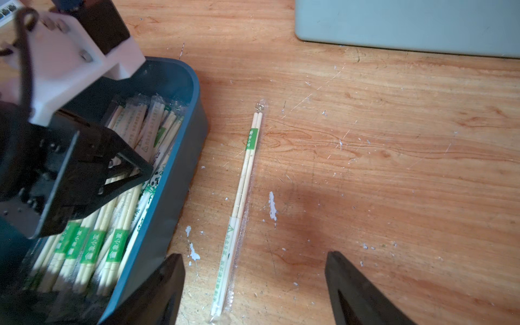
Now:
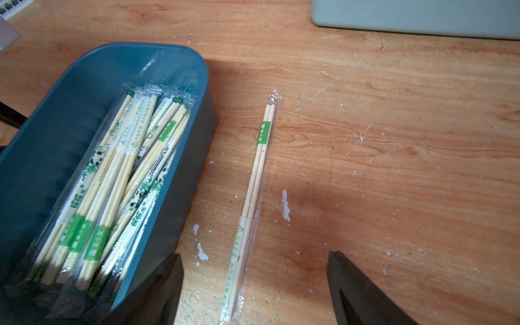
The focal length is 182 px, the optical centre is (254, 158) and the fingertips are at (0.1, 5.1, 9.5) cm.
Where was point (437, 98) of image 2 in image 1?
[406, 106]
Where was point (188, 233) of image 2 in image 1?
[180, 234]
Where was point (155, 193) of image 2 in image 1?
[148, 195]
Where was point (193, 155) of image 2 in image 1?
[186, 160]
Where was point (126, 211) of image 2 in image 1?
[121, 214]
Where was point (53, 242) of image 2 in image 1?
[49, 250]
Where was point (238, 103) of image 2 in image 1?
[228, 111]
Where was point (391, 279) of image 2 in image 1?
[367, 269]
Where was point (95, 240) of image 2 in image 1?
[91, 244]
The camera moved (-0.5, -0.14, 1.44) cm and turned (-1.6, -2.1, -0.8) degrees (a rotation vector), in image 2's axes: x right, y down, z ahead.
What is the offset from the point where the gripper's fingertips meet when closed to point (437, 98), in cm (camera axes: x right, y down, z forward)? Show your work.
Match in image 1: (406, 106)
Lens distortion: small
With the camera's turn undone = (406, 106) rotated by (1.6, 2.1, 0.8) degrees = (420, 101)
Parallax in x = 420 - 437 = -17 px
Pixels from centre = 420 - 254 = 166 px
Depth = (focal length * move right - pixels from centre * move ahead) / parallax = (182 * (-0.5) - 166 * 1.44) / (-17) = (-91 - 239.04) / (-17) = -330.04 / (-17) = 19.4 cm
Right of the camera ~ 19.5 cm
Down from the camera ~ -6.0 cm
From the fingertips = (right, down, depth) - fingertips = (19.5, -6.0, 19.4) - (0.1, 5.1, 9.5) = (19.4, -11.1, 9.9) cm
If I closed now, would that point be between the fingertips? no
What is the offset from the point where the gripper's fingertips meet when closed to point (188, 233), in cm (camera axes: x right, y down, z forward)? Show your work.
Match in image 1: (180, 234)
Lens distortion: small
With the camera's turn undone = (180, 234) rotated by (1.6, 2.1, 0.8) degrees = (187, 226)
Parallax in y = 226 - 233 = -7 px, too small to triangulate
Depth by eye ~ 17.9 cm
Right of the camera ~ -6.5 cm
Down from the camera ~ 6.8 cm
From the fingertips = (right, down, depth) - fingertips = (-6.5, 6.8, 17.9) - (0.1, 5.1, 9.5) = (-6.6, 1.7, 8.4) cm
If I closed now, would that point be between the fingertips? no
